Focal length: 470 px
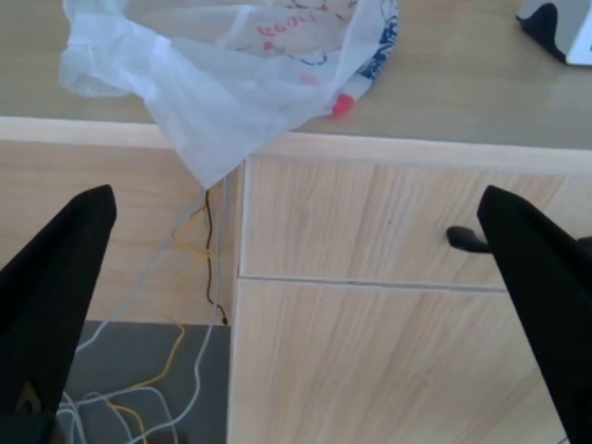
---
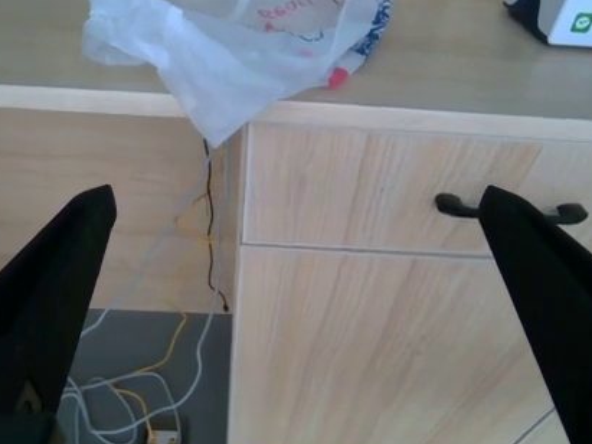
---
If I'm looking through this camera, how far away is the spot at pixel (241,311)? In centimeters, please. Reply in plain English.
The spot at pixel (241,311) lies at roughly 49.5 centimetres from the camera.
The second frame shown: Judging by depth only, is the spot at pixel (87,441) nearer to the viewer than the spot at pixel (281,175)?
Nope
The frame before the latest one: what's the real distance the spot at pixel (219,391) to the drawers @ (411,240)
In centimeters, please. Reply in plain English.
The distance from the spot at pixel (219,391) to the drawers @ (411,240) is 87.0 centimetres.
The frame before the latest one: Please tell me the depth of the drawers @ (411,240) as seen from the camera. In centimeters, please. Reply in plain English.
Relative to the camera, the drawers @ (411,240) sit at a depth of 37.3 centimetres.
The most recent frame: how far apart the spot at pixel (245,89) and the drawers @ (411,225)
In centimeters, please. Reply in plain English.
The segment joining the spot at pixel (245,89) and the drawers @ (411,225) has a length of 20.9 centimetres.
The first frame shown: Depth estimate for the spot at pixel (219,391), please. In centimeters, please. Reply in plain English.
The distance between the camera and the spot at pixel (219,391) comes out to 110.7 centimetres.
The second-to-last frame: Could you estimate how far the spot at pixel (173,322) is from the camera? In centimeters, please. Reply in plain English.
The distance between the lens and the spot at pixel (173,322) is 119.9 centimetres.
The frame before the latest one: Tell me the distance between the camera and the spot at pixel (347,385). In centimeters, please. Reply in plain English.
The distance from the camera to the spot at pixel (347,385) is 53.5 centimetres.
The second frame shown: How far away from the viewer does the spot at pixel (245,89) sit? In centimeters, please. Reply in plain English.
The distance between the camera and the spot at pixel (245,89) comes out to 27.2 centimetres.
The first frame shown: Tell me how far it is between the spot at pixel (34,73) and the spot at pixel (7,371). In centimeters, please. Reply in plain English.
The vector from the spot at pixel (34,73) to the spot at pixel (7,371) has a length of 32.5 centimetres.
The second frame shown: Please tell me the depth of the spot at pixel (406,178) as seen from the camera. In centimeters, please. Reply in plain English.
The distance between the lens and the spot at pixel (406,178) is 37.9 centimetres.
